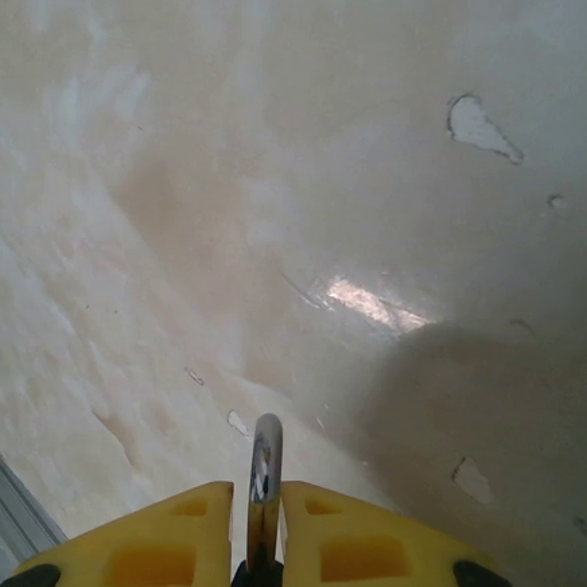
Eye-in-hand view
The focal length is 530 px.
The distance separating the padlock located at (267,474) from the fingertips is 14mm.
